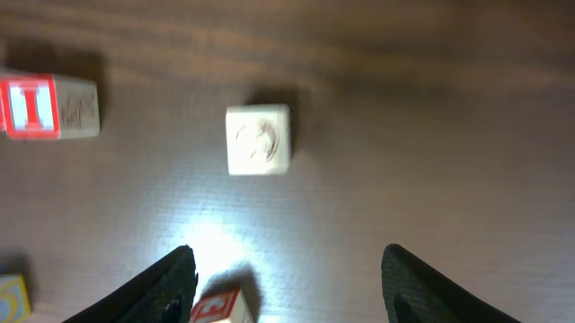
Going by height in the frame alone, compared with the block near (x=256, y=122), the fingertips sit lower.
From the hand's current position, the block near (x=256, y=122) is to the left.
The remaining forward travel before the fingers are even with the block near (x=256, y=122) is 62 millimeters.
